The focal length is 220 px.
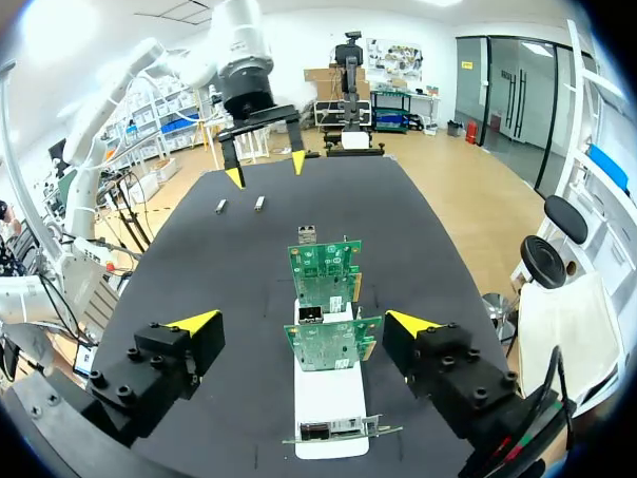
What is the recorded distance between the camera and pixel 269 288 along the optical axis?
339 mm

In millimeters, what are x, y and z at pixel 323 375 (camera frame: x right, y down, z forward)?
(6, 153, 217)

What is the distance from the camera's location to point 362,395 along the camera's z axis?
197mm

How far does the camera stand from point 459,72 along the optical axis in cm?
270.3

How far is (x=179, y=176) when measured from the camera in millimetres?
2735

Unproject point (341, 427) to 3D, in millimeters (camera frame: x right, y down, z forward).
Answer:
(24, 189, 163)

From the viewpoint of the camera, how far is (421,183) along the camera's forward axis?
205.0cm

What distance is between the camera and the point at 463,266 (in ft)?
1.10

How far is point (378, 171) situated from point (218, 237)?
0.46 m

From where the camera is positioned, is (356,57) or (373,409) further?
(356,57)

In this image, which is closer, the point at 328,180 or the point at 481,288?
the point at 328,180

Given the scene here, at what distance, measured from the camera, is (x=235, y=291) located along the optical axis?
13.25 inches

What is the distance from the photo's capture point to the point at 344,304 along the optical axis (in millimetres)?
257

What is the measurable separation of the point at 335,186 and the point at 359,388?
1.536 ft

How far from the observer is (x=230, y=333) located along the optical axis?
10.98 inches

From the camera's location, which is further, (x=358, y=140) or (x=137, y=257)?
(x=358, y=140)

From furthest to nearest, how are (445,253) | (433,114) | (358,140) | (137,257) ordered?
(433,114) → (358,140) → (137,257) → (445,253)

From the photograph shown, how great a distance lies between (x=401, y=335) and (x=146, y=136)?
388.4cm

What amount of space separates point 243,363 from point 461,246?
161.5cm

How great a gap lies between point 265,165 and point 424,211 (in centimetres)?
51.5

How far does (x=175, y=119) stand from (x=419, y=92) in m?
4.63

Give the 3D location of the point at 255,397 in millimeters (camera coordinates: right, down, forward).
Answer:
(-74, 190, 210)

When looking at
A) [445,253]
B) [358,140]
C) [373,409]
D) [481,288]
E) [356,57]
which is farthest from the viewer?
[358,140]
